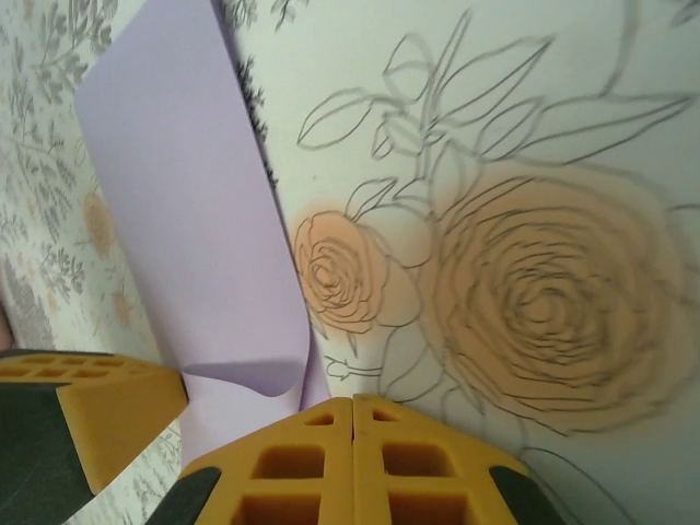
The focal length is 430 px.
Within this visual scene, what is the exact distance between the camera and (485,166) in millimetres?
64

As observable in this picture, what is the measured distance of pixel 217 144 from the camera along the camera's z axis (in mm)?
106

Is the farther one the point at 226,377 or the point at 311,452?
the point at 226,377

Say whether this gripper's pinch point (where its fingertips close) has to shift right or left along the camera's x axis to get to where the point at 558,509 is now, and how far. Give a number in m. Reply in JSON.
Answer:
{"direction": "right", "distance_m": 0.033}

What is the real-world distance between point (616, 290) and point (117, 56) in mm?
147

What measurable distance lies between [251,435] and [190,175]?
0.241ft

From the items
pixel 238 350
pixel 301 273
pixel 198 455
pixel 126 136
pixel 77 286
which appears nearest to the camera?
pixel 301 273

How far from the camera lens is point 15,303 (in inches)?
15.68

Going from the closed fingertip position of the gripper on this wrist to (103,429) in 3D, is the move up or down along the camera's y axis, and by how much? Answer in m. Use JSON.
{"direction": "down", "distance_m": 0.018}

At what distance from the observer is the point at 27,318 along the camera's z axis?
0.37 m

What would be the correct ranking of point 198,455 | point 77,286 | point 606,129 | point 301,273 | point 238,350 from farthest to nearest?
point 77,286 → point 198,455 → point 238,350 → point 301,273 → point 606,129

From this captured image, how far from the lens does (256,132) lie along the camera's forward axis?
0.10 m

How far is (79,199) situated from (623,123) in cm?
21.6

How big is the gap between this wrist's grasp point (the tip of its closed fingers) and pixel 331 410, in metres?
0.01

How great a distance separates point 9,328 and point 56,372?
0.42m

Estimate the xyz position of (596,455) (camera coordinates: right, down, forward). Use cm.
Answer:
(3.6, 2.8, 6.2)

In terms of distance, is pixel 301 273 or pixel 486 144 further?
pixel 301 273

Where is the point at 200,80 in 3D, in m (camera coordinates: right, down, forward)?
(-0.036, -0.044, 0.103)

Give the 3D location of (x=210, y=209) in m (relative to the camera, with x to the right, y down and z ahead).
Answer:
(-0.038, -0.014, 0.115)

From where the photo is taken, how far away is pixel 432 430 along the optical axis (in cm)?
7.5

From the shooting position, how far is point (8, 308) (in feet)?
1.44

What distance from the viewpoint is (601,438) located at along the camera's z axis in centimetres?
6.1

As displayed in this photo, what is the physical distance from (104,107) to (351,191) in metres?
0.12

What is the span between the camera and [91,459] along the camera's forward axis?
0.427ft

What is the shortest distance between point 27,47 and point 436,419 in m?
0.24

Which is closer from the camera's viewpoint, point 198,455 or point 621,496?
point 621,496

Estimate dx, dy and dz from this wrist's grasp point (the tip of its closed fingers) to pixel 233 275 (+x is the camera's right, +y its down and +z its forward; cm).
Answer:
(-3.2, -3.1, 2.1)
